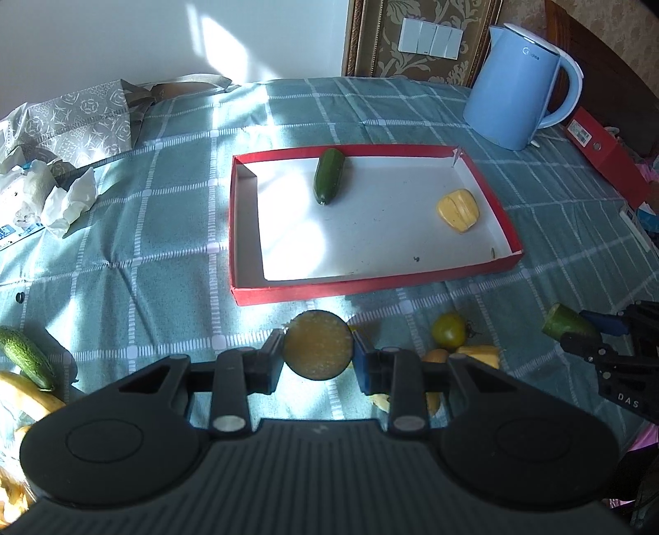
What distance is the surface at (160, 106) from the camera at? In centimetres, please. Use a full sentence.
From the viewpoint of this photo, the surface at (160, 106) is 47.7 cm away.
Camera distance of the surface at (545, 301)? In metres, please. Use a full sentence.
The distance from the camera to the surface at (545, 301) is 0.302 m.
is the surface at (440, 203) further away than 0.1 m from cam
yes
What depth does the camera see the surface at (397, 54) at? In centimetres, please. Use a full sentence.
The range from the camera to the surface at (397, 54) is 58.8 cm.
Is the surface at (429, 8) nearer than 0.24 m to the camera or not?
no
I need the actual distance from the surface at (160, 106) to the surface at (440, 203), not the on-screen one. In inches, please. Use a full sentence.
The vector from the surface at (160, 106) to the surface at (440, 203) has a length of 20.5 in.
